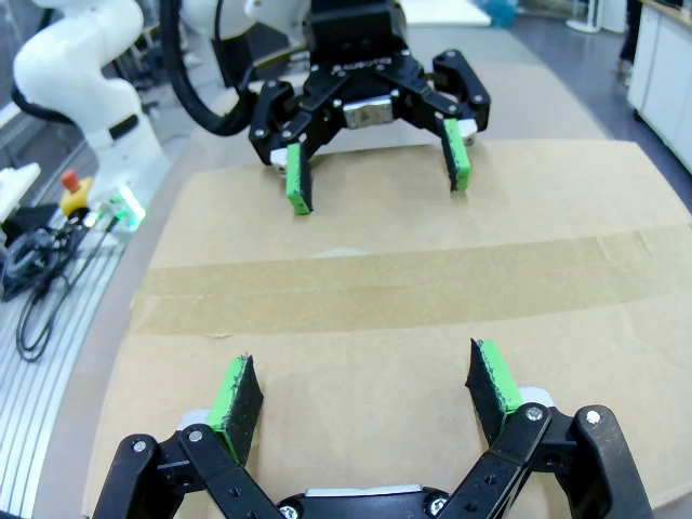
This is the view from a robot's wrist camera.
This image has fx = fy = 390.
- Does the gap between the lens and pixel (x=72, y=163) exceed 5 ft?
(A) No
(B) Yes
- (B) Yes
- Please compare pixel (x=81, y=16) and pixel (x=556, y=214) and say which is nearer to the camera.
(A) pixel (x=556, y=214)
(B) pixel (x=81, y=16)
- (A) pixel (x=556, y=214)
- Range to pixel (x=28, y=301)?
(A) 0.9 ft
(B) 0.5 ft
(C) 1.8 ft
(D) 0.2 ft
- (C) 1.8 ft
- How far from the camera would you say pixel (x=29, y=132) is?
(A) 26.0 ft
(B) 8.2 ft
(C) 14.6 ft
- (B) 8.2 ft
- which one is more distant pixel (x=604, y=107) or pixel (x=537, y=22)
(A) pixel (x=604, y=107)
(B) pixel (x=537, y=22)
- (B) pixel (x=537, y=22)
